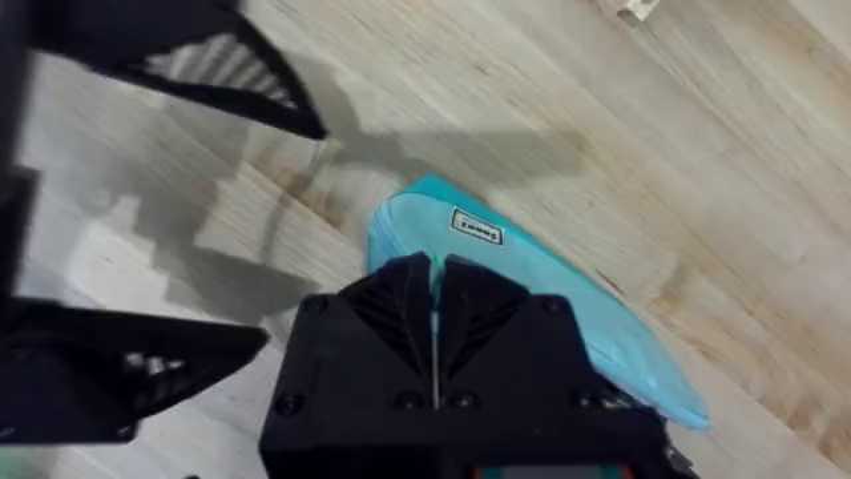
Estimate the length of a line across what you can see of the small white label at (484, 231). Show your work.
Physical size ≈ 3.2 cm
Edge pixels: (452, 217), (502, 239)
Size in pixels = √((502 − 452)² + (239 − 217)²) = 55 px
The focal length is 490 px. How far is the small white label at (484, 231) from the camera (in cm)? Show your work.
Distance from the camera = focal length × physical size ÷ size in pixels = 490 × 3.2 ÷ 55 = 28.5 cm
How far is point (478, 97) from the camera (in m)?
0.329
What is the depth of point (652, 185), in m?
0.344
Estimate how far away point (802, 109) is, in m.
0.346
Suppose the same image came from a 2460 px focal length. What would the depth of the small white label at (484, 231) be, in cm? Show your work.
Distance from the camera = focal length × physical size ÷ size in pixels = 2460 × 3.2 ÷ 55 = 143.1 cm
